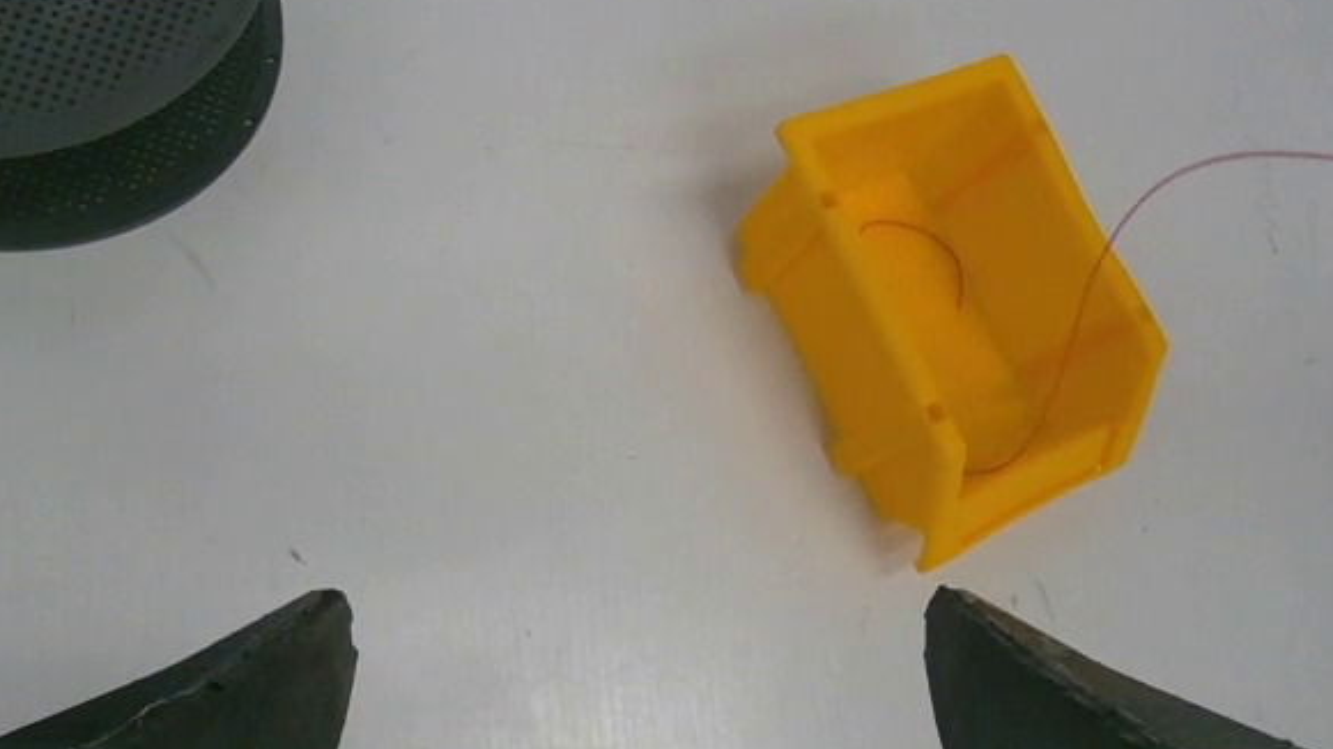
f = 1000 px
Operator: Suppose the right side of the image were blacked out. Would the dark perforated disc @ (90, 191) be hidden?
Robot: no
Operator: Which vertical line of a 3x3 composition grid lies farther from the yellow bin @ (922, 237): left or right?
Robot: left
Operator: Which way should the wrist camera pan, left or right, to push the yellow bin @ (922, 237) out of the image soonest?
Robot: left
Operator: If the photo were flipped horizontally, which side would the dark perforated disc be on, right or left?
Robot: right
